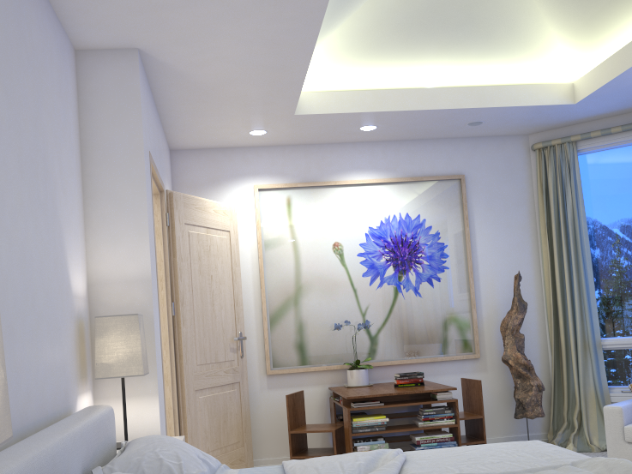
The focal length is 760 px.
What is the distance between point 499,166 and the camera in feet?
20.2

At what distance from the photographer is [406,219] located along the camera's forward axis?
19.7 feet

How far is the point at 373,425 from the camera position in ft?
16.1

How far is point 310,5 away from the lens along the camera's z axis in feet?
11.4

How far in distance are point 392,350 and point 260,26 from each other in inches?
119

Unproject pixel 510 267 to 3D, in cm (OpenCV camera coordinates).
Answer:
(156, 24, 608)

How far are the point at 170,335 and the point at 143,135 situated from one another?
152cm

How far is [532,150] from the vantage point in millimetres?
6173

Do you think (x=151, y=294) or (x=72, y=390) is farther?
(x=151, y=294)

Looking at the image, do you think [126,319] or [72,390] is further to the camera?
[126,319]

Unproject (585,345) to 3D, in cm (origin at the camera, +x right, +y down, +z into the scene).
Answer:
(207, 84, 581)

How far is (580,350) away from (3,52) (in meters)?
4.73

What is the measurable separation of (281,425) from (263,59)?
9.43 ft

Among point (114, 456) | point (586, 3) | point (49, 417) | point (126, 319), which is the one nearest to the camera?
point (49, 417)

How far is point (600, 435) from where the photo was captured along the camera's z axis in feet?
18.5

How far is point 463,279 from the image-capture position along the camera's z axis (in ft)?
19.7

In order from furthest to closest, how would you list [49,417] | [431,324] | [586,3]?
[431,324], [586,3], [49,417]

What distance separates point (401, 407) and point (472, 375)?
616 mm

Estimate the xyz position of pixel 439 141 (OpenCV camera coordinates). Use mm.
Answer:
(989, -759, 6137)

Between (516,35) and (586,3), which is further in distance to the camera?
(516,35)

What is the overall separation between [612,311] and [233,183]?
308 centimetres

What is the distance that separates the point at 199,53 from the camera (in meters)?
3.94

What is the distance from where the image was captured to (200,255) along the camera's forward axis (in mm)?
5177
